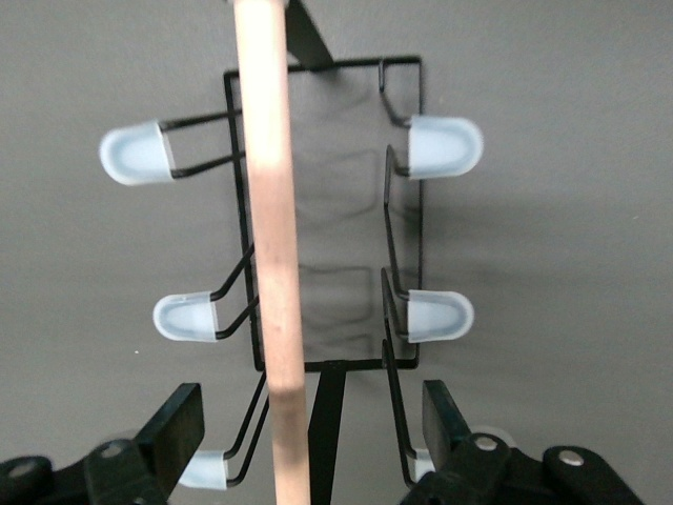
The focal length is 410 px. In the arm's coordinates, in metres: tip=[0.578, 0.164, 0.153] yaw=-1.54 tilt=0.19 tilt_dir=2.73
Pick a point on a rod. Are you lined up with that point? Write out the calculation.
Rod: at (260, 18)
Spot straight below the gripper: (314, 411)
Error right in the image ≈ -0.001 m
Error up in the image ≈ 0.131 m
Image right, in the arm's axes = (cos(yaw), sin(yaw)) = (cos(-1.54), sin(-1.54)) = (0.031, -1.000)
Image up, in the arm's axes = (-sin(yaw), cos(yaw)) = (1.000, 0.031)
Move = error right × image right + error up × image up = -0.001 × (0.031, -1.000) + 0.131 × (1.000, 0.031) = (0.131, 0.005) m
Goal = tip + move = (0.578, 0.164) + (0.131, 0.005) = (0.709, 0.169) m
Distance to move = √(0.131² + 0.005²) = 0.131 m
Lined up (within 0.02 m)? 0.131 ≥ 0.02, so no
